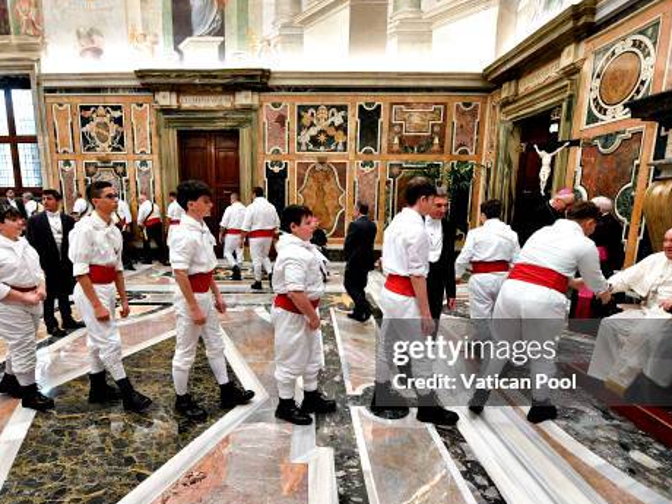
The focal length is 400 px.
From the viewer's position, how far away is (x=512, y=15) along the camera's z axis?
7888 millimetres

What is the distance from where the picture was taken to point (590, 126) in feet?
18.6

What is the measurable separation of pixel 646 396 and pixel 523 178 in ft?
16.8

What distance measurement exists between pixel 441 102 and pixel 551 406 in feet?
24.0

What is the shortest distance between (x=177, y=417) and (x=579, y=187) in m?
5.82

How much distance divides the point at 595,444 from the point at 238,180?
7.99m

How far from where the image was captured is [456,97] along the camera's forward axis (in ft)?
29.3

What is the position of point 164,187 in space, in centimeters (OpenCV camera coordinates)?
(-391, -145, 870)

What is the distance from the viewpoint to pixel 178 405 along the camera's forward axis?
2899 millimetres

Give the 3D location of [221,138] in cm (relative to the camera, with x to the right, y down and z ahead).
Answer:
(-263, -258, 889)

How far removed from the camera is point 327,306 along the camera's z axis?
567cm

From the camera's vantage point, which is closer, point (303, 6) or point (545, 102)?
point (545, 102)

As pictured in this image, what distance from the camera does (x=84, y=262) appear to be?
8.68 feet

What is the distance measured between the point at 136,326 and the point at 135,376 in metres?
1.32

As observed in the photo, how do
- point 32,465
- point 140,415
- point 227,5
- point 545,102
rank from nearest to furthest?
point 32,465
point 140,415
point 545,102
point 227,5

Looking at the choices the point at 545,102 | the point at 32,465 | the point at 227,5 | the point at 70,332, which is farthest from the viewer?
the point at 227,5

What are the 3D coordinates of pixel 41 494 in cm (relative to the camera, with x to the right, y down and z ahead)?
(-165, 136, 203)

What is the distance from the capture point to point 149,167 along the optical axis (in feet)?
28.4

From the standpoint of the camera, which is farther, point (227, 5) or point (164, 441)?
point (227, 5)

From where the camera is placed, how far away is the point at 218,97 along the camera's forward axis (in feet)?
27.8

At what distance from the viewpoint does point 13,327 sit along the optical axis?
8.80ft

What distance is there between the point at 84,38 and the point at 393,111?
686 cm

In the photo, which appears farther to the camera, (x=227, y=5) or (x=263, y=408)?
(x=227, y=5)
